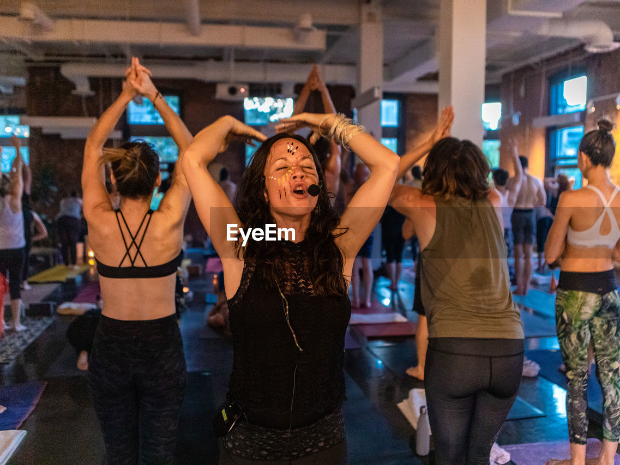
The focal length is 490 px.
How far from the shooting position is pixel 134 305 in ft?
6.16

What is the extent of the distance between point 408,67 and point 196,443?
8426 millimetres

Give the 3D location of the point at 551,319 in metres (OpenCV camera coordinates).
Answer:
(2.77, 1.00, 5.65)

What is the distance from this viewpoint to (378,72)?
24.3ft

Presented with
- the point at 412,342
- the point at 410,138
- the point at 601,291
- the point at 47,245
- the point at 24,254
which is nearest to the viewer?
the point at 601,291

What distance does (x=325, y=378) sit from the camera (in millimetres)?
1341

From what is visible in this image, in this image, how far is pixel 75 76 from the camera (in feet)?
31.4

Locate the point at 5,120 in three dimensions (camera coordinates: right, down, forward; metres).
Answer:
(-1.62, -0.60, 2.65)

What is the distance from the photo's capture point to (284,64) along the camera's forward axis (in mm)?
10115

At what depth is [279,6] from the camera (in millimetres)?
6856

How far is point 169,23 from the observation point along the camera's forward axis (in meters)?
7.11

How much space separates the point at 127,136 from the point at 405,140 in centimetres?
678

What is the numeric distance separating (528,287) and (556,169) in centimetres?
339

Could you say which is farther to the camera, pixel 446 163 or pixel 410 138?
pixel 410 138

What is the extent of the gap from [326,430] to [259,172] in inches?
29.2

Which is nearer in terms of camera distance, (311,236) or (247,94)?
(311,236)

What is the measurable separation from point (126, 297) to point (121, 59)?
31.5 feet

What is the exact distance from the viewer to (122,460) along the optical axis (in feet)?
6.19

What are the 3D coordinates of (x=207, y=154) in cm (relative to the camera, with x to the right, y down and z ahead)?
(-30, -23, 147)

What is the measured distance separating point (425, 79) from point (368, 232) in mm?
12201

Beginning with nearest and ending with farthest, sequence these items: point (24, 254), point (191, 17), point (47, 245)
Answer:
1. point (24, 254)
2. point (191, 17)
3. point (47, 245)

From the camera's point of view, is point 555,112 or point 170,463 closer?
point 170,463

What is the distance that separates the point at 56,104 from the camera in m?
11.0
